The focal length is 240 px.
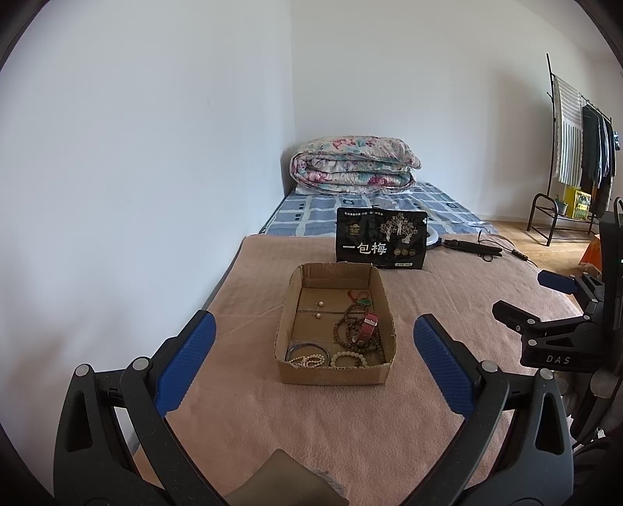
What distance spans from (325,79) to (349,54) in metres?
0.284

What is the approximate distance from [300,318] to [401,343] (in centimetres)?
19.6

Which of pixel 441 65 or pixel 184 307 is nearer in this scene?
pixel 184 307

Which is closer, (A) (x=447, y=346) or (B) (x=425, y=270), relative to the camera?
(A) (x=447, y=346)

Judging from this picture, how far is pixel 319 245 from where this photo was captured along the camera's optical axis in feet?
2.408

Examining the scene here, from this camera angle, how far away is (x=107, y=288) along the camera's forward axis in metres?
0.233

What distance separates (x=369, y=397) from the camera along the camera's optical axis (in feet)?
0.963

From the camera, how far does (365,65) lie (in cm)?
134.9

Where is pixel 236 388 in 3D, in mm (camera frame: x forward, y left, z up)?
(313, 118, -222)

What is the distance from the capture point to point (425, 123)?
4.931 ft

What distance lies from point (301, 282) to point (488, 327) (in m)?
0.423

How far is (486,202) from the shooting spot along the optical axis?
1716 mm

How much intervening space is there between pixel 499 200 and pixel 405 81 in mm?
1330

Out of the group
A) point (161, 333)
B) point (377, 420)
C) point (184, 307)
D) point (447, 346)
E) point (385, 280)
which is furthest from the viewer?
point (385, 280)

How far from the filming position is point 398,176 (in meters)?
1.286

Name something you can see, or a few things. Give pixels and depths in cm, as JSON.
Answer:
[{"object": "shallow brown cardboard box", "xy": [336, 343], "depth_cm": 39.0}]

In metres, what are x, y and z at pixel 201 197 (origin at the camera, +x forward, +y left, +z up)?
(0.493, 0.248, 0.108)

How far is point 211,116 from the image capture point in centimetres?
48.8
